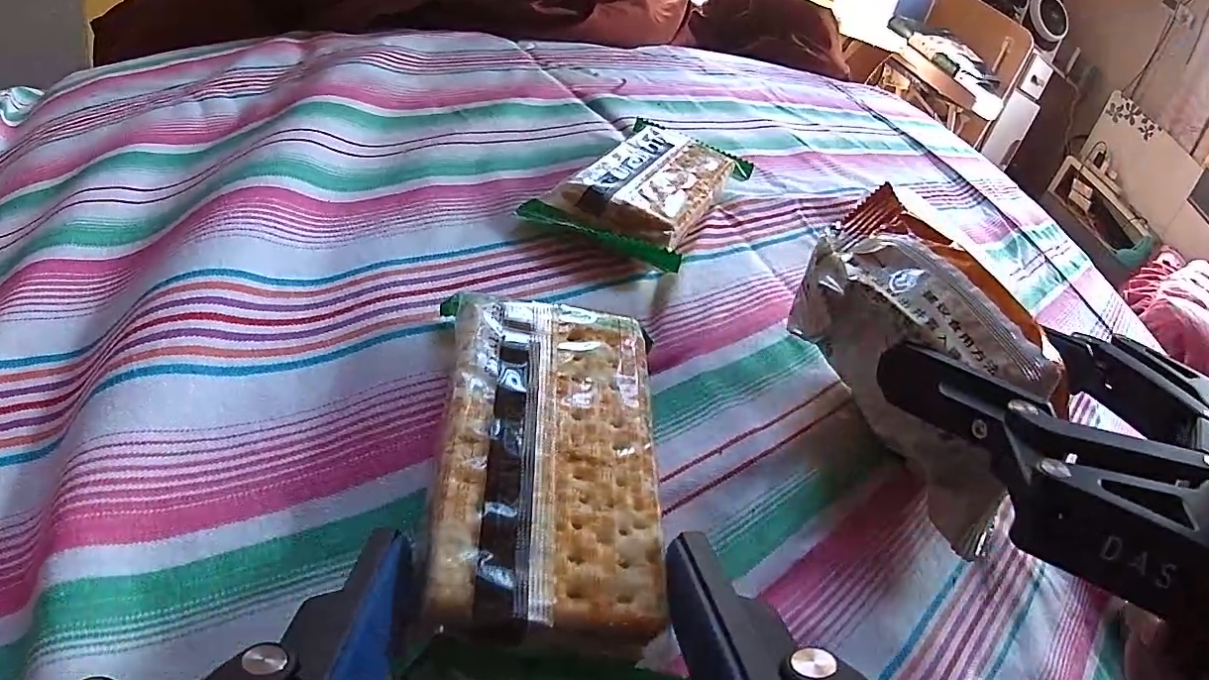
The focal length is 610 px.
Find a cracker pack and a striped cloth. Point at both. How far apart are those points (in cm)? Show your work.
Cracker pack: at (546, 463), depth ≈ 12.7 cm
Striped cloth: at (155, 304), depth ≈ 13.8 cm
Gap in the image plane ≈ 11.0 cm
Depth gap = 13.8 − 12.7 = 1.1 cm
Straight-line distance = √(gap in the image plane² + depth gap²) = √(11.0² + 1.1²) = 11.1 cm
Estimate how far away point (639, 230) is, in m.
0.212
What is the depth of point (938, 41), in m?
1.274
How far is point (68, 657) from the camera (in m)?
0.079
